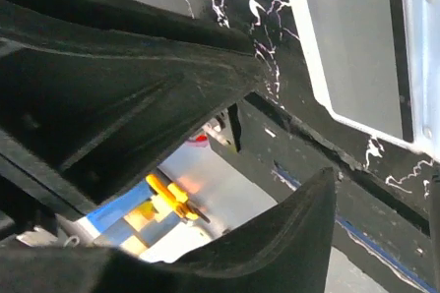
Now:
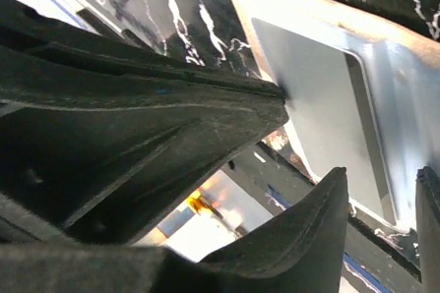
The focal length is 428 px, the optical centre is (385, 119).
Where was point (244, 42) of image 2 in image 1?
[285, 1]
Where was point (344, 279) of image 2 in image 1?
[338, 258]
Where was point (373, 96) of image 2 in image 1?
[410, 20]
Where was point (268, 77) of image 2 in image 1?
[306, 27]
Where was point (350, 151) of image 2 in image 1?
[381, 80]
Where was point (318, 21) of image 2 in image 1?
out of view
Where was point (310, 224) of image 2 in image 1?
on the gripper
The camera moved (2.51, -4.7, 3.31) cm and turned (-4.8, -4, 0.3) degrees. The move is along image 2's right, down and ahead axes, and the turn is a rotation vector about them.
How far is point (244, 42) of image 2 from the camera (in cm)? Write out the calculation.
Same point in image 1: (285, 1)
Lens distortion: small
Without the rotation = (285, 1) rotated by (4.8, 4, -0.3) degrees = (313, -36)
Shift in y = -36 − 42 = -78 px
Pixels from centre = -36 − 119 = -155 px
Depth = (focal length × move down − pixels from centre × move ahead) / shift = (428 × (-4.7) − (-155) × 3.31) / (-78) = (-2011.6 − (-513.05)) / (-78) = -1498.55 / (-78) = 19.2 cm
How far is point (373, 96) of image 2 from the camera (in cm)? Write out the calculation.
Same point in image 1: (410, 20)
Lens distortion: small
Without the rotation = (410, 20) rotated by (4.8, 4, -0.3) degrees = (440, -20)
Shift in y = -20 − 96 = -116 px
Pixels from centre = -20 − 119 = -139 px
Depth = (focal length × move down − pixels from centre × move ahead) / shift = (428 × (-4.7) − (-139) × 3.31) / (-116) = (-2011.6 − (-460.09)) / (-116) = -1551.51 / (-116) = 13.4 cm
